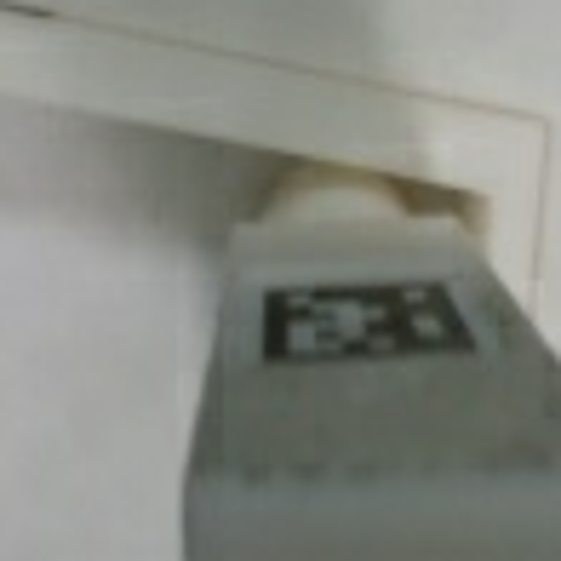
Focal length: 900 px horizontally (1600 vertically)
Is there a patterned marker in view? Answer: Yes, a black-and-white one.
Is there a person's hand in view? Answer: No, there is no hand visible in the photo.
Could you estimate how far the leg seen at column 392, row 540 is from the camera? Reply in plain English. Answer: Around 6.2cm.
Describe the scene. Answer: A blurry close-up shows a pale grey block-like piece with a black-and-white square-patterned marker on it. Its rounded, cream-coloured end sits near the inside corner of a white frame or raised edge. The surrounding surfaces are plain and whitish.
